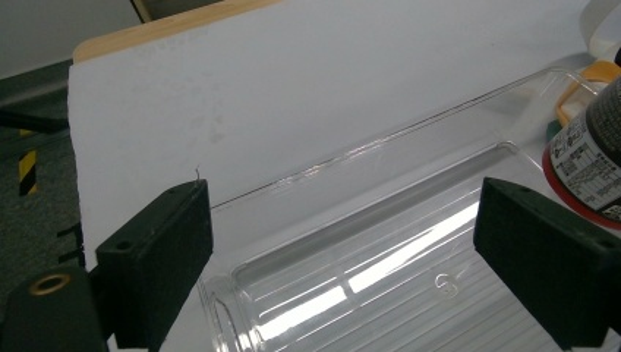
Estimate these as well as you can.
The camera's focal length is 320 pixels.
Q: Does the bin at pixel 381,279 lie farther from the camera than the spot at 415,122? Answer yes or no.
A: no
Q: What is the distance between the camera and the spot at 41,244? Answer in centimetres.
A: 92.6cm
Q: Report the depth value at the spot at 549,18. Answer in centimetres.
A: 36.7cm
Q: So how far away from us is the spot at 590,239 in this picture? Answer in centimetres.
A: 6.3cm
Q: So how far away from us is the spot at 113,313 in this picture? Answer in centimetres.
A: 6.5cm
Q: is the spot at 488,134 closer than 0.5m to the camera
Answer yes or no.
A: yes
